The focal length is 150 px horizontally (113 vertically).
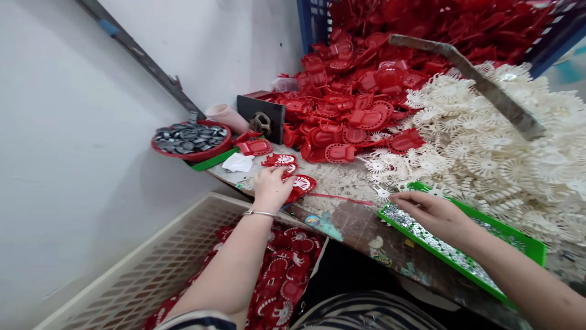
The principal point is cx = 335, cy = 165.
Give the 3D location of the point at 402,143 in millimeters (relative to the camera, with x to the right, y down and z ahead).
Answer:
(188, -82, 407)

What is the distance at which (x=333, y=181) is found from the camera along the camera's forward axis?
1.343 ft

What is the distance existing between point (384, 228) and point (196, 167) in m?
0.56

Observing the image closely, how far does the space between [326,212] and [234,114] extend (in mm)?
491

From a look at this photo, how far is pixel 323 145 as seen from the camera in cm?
47.2

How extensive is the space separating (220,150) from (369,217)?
1.583 ft

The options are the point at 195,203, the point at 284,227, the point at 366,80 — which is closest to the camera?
the point at 366,80

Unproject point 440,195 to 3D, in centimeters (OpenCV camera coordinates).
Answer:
(23.9, 9.1, 33.1)

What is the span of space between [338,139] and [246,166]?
0.31 metres

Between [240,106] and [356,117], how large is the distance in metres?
0.48

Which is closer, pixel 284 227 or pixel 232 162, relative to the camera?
pixel 232 162

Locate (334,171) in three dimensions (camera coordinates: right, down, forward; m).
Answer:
(-0.001, 0.023, 0.439)

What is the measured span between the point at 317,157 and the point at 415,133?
30.3 cm

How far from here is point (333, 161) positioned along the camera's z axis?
44.4cm

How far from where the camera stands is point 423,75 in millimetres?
439

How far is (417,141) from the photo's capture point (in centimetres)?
41.0

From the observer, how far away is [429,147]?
406 millimetres

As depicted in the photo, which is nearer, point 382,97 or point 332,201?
point 332,201

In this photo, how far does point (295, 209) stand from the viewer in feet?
1.13

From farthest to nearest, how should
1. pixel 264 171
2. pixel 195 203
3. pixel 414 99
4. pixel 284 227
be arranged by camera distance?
pixel 284 227 → pixel 195 203 → pixel 414 99 → pixel 264 171

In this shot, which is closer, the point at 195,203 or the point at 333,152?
the point at 333,152

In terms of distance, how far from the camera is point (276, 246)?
0.73 m

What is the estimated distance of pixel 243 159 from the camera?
45.5 centimetres
